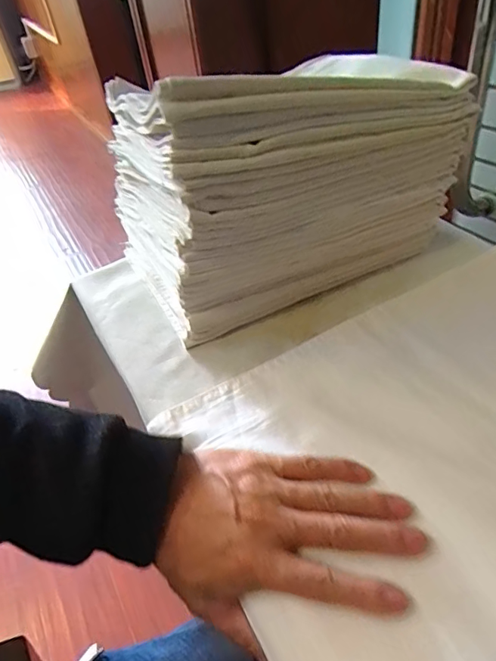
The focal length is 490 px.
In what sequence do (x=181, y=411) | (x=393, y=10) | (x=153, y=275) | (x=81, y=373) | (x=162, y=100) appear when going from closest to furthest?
(x=162, y=100)
(x=181, y=411)
(x=153, y=275)
(x=81, y=373)
(x=393, y=10)

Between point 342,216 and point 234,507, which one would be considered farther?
point 342,216

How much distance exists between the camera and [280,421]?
0.37 meters

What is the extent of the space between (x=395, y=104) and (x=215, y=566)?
36.0 cm

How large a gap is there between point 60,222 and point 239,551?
188.9 cm

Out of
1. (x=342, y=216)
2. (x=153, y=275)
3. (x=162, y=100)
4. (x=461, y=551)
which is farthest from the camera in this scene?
(x=153, y=275)

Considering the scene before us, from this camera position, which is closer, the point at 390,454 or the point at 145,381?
the point at 390,454

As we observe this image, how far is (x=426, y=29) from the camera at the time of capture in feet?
2.21

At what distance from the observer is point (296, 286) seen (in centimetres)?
45.4

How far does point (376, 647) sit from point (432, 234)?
14.78 inches

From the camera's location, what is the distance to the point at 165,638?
0.47 metres

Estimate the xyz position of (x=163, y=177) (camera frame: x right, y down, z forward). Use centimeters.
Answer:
(-6.2, -11.3, 36.0)

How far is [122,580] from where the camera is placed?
110.5 centimetres

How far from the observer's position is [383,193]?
1.437 ft

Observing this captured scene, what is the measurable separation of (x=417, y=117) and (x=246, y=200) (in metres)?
0.16

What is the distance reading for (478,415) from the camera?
34.9 cm

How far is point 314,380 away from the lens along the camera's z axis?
0.39 meters

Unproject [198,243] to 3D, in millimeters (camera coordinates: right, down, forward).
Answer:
(-38, -66, 371)

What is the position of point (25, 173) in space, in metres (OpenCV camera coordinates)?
(-0.987, -0.696, 2.170)

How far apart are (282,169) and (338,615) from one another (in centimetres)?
29.9

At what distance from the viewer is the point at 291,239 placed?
417 millimetres

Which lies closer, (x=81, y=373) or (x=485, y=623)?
(x=485, y=623)

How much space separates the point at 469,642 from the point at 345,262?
312mm
